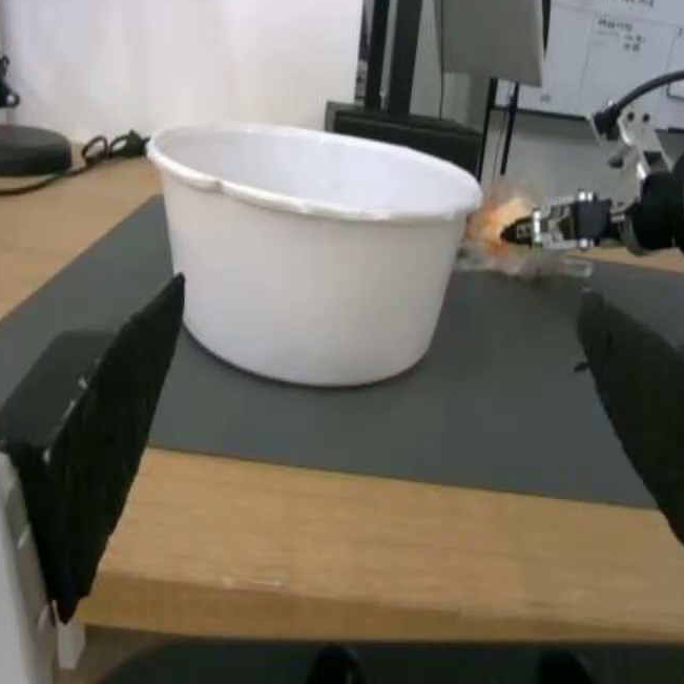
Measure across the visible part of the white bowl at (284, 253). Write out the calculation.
Physical size: about 17.1 cm
Opposite edges: (170, 237), (447, 277)
Size in the image = sqrt((447 - 170)^2 + (277 - 237)^2) = 280 px
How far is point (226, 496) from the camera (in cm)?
23.4
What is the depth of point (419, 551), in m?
0.22
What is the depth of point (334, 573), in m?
0.21
